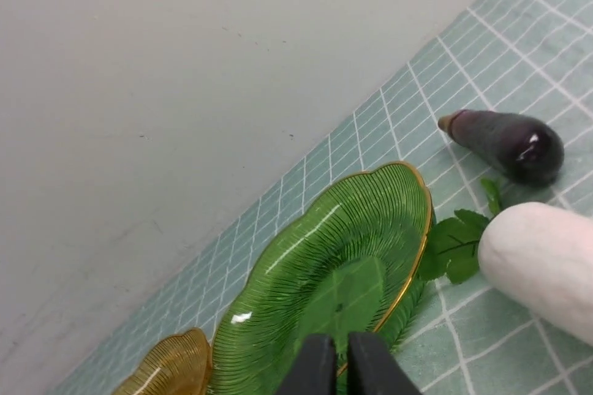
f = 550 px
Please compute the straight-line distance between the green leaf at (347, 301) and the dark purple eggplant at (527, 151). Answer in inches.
7.7

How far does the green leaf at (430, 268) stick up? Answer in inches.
1.2

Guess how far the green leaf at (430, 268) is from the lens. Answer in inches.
14.8

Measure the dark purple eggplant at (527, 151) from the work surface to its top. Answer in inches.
1.6

